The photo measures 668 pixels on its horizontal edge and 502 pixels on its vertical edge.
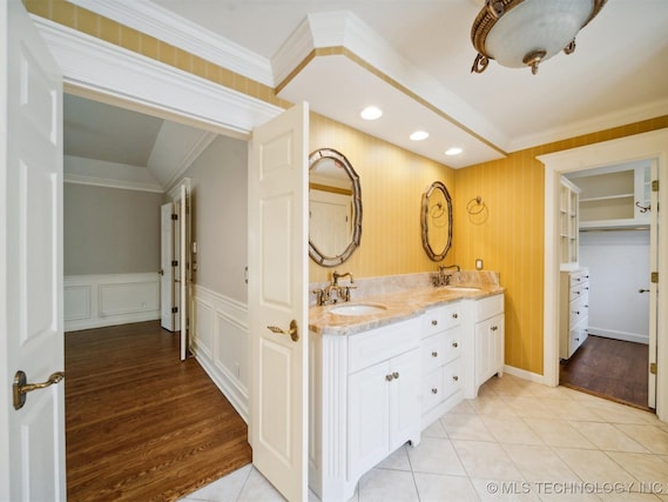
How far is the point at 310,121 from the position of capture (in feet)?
6.35

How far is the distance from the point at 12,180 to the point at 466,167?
364cm

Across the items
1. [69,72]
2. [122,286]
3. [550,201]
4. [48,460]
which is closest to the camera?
[48,460]

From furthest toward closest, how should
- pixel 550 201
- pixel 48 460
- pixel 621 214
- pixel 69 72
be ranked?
pixel 621 214 > pixel 550 201 > pixel 69 72 > pixel 48 460

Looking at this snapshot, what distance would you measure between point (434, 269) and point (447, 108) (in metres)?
1.64

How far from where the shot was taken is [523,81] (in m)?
1.89

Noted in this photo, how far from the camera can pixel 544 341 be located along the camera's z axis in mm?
2681

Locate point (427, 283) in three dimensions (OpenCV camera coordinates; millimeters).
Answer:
(1013, 357, 2943)

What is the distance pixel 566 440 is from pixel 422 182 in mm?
2345

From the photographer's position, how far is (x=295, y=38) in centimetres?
144

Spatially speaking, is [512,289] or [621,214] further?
[621,214]

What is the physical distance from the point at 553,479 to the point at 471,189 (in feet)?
8.64

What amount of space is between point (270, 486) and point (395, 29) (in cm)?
258

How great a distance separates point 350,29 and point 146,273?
17.4 feet

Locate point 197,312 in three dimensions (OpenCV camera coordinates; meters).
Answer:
(-1.70, 0.76, 3.26)

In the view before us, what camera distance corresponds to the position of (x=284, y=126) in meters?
1.33

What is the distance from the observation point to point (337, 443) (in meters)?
1.34

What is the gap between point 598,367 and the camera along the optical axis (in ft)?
10.1

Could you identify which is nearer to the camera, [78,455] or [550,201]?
[78,455]

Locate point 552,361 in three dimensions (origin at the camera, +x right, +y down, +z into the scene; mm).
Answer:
(2088, 1059, 2639)

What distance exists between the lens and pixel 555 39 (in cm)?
115

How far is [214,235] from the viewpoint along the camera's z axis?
2765 millimetres

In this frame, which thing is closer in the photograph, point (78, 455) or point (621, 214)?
point (78, 455)
